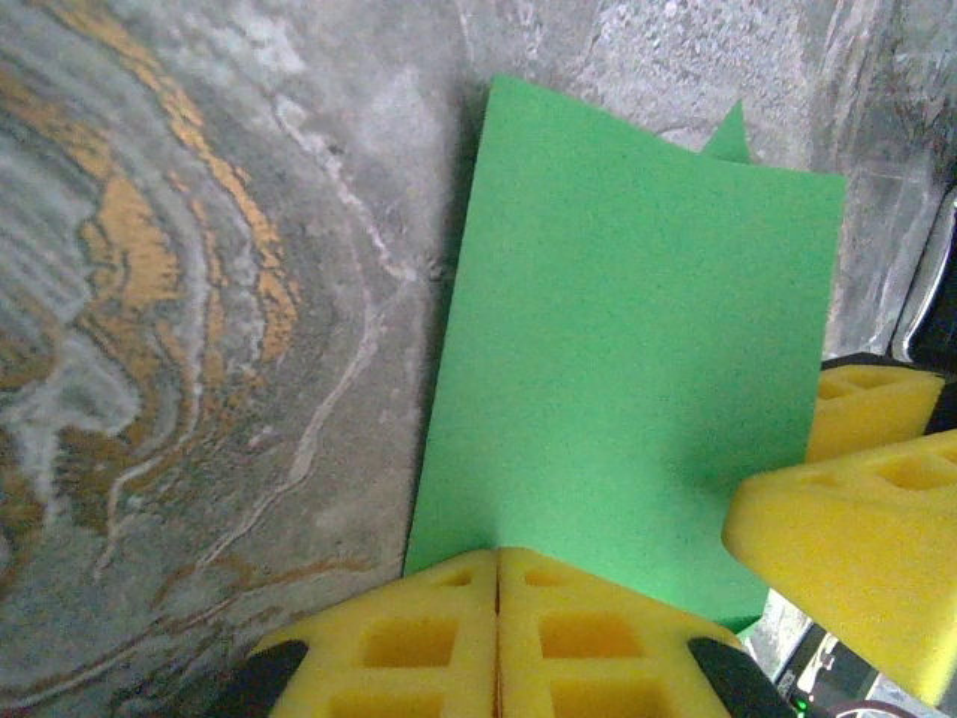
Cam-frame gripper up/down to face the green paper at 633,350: up
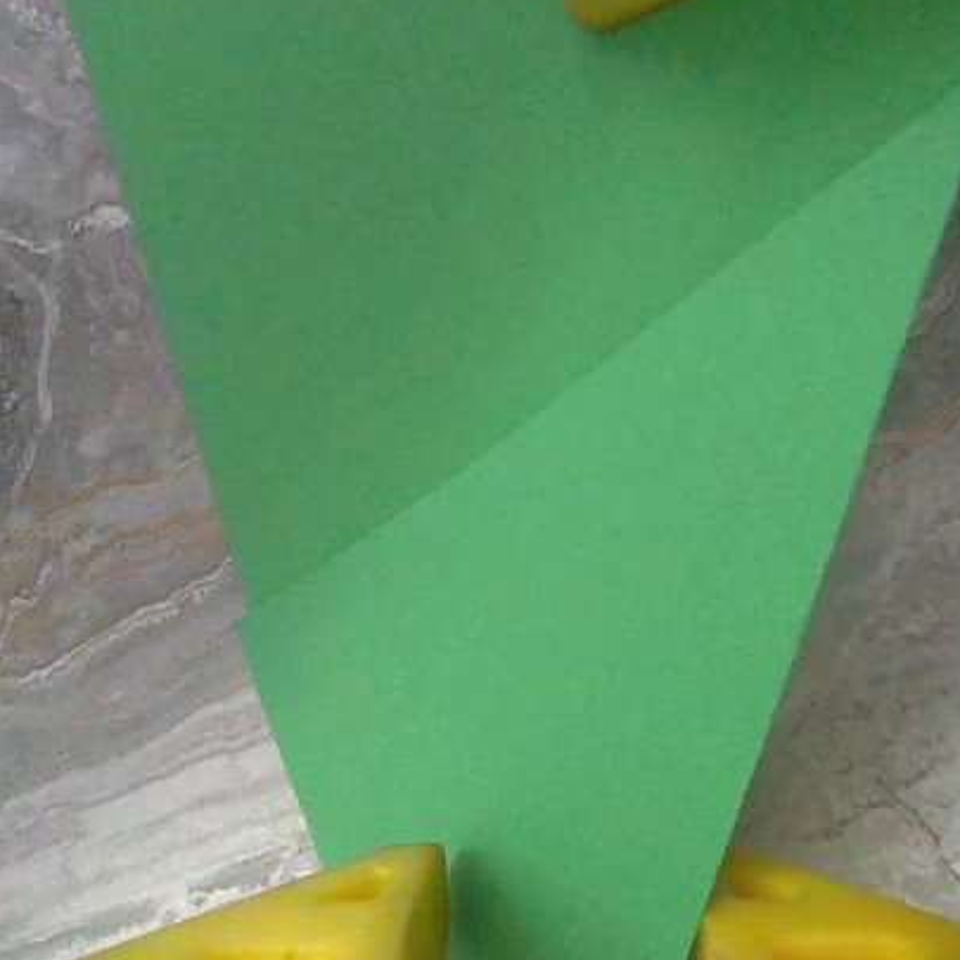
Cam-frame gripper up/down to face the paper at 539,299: up
